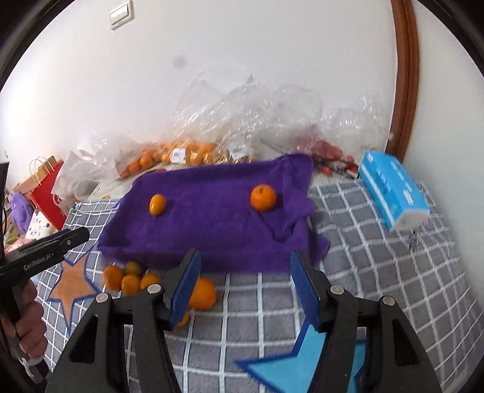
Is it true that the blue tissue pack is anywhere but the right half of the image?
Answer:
no
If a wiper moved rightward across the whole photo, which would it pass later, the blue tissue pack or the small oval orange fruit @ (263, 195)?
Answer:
the blue tissue pack
